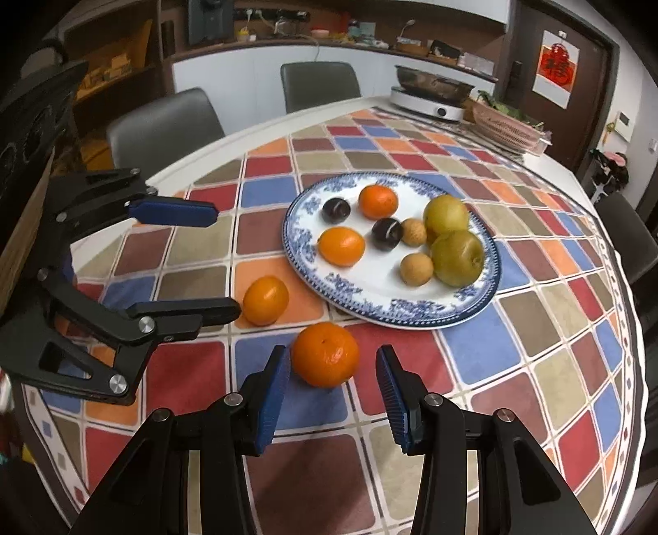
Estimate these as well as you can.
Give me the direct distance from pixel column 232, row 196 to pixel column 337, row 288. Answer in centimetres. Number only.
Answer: 18.8
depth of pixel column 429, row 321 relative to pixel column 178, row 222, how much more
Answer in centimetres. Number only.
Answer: 3.7
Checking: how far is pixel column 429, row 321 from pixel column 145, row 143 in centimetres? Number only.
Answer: 83.6
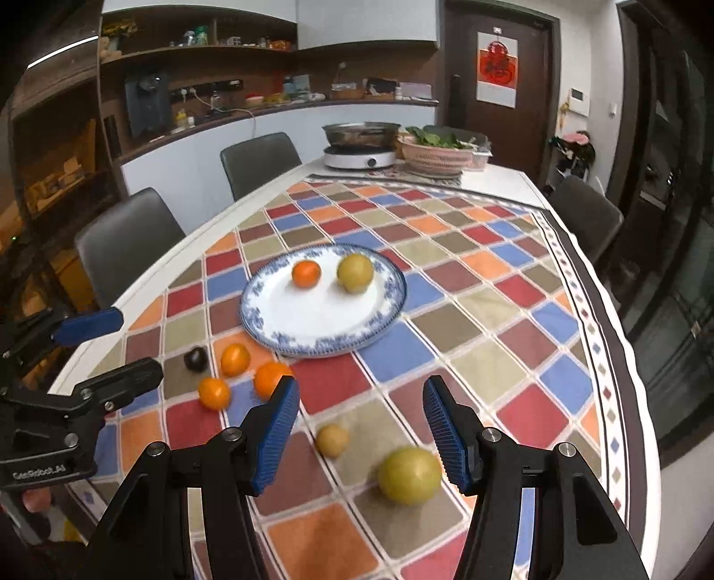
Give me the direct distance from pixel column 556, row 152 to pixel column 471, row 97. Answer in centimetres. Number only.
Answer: 80.3
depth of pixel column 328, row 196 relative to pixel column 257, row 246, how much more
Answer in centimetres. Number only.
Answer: 16.7
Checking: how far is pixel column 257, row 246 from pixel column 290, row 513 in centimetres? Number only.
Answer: 42.7
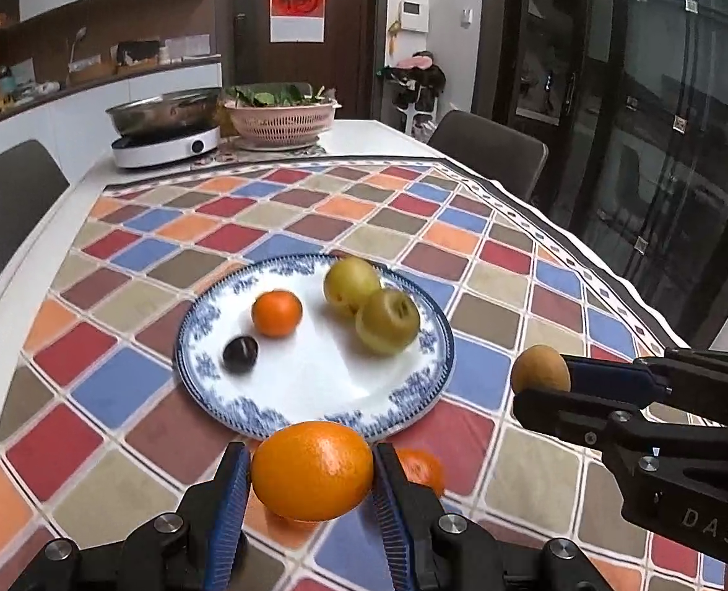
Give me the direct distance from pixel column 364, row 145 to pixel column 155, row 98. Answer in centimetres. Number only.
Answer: 51.5
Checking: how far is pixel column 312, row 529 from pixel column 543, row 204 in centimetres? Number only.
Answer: 183.8
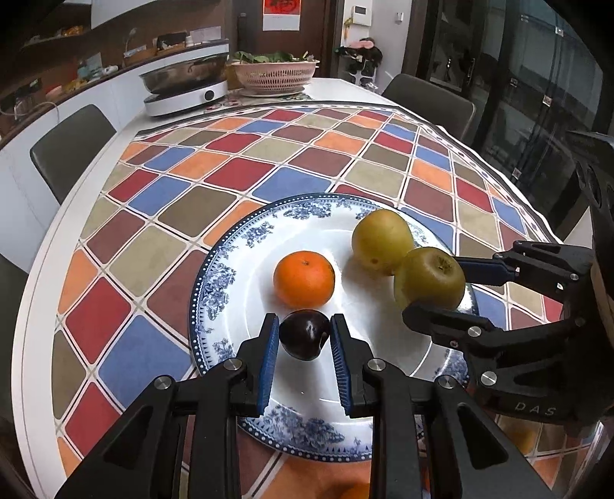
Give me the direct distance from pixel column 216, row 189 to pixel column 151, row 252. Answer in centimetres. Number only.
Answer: 10.3
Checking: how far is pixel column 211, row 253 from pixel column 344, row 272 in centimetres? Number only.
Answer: 10.4
